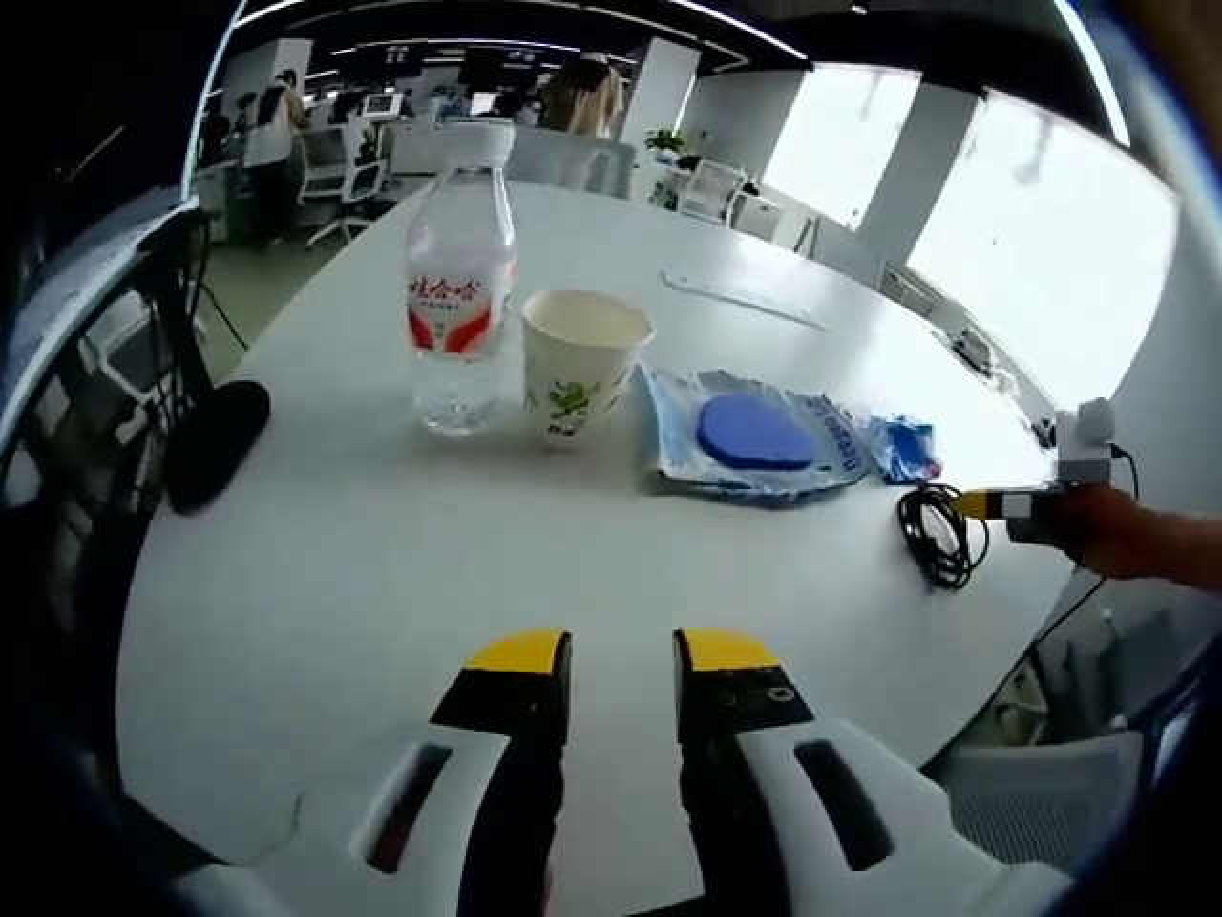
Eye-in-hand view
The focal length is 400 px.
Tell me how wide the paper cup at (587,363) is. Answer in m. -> 0.060 m wide.
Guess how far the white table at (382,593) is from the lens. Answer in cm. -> I'd say 15.7 cm.
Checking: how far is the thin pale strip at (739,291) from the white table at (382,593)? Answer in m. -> Roughly 0.604 m.
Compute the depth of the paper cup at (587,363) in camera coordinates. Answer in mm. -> Roughly 199 mm.
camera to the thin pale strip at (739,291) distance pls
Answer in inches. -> About 22.7 in.
